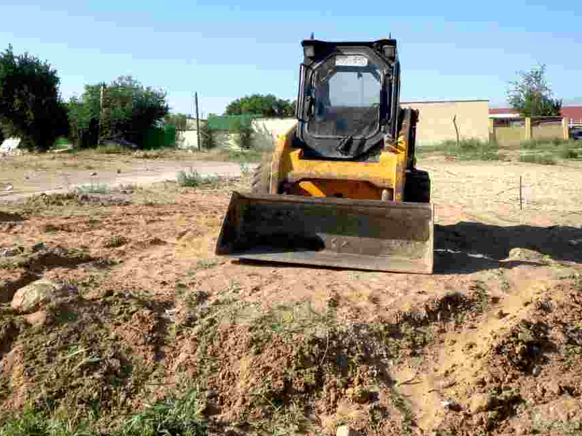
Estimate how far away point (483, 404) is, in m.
4.352
